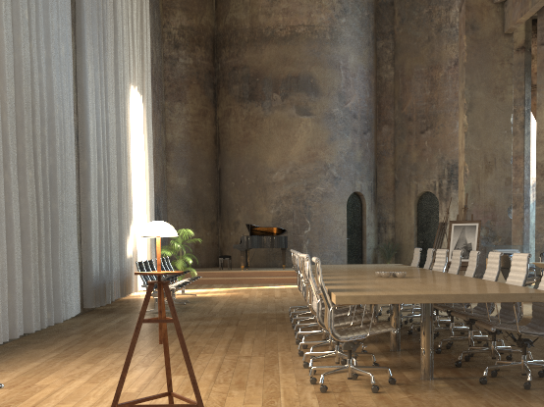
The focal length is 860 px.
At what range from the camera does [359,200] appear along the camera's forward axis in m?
26.8

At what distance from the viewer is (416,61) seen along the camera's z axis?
88.0 feet

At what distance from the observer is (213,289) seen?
20523 millimetres

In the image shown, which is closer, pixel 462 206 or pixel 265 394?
pixel 265 394

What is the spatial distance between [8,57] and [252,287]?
38.9ft

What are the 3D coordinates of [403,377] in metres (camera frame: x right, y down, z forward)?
(1.10, 1.45, 7.06)

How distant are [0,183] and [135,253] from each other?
894 cm

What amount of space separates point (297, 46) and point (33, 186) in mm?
16119

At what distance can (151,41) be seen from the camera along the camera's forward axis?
2359 centimetres

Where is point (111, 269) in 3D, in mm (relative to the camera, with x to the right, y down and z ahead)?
(-2855, 1191, 15635)

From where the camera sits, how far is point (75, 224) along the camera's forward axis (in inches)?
515

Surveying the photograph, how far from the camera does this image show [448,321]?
1026cm

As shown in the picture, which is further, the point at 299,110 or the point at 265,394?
the point at 299,110

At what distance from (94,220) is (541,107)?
9889 millimetres

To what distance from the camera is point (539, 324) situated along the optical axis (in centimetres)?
672

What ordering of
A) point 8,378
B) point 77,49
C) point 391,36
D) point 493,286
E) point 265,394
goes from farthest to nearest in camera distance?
point 391,36 > point 77,49 > point 8,378 > point 493,286 > point 265,394

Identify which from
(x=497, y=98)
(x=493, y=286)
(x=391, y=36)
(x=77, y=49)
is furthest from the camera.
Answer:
(x=391, y=36)

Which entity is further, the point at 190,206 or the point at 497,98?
the point at 190,206

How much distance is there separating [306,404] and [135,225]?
1288 centimetres

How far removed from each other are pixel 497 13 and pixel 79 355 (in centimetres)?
1392

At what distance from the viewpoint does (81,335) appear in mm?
10726

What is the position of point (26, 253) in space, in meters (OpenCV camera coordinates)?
(-2.86, 0.60, 10.32)

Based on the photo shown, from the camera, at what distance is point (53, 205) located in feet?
38.4
